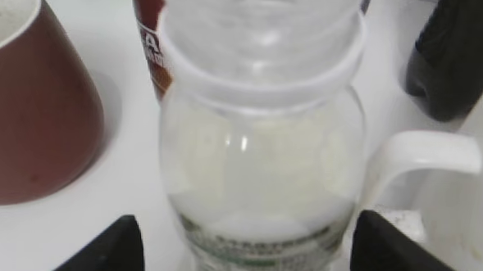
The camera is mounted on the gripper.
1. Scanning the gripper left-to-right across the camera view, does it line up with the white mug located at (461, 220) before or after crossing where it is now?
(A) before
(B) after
B
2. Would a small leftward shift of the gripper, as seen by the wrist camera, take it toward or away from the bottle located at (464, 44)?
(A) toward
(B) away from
B
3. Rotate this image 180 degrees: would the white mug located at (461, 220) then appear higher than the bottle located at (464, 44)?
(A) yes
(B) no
A
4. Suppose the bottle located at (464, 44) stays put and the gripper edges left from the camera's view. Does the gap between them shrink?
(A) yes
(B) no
B
